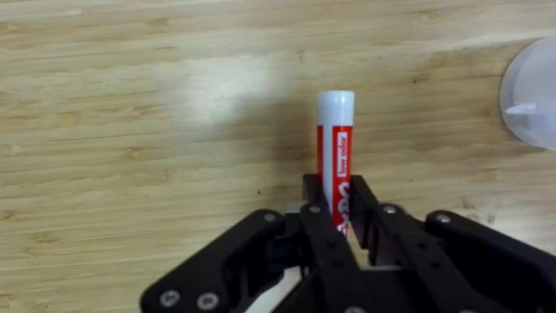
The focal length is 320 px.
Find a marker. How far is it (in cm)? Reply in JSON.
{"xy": [335, 128], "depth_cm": 15.1}
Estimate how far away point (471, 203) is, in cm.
19.2
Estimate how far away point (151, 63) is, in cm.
17.4
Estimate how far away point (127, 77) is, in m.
0.174
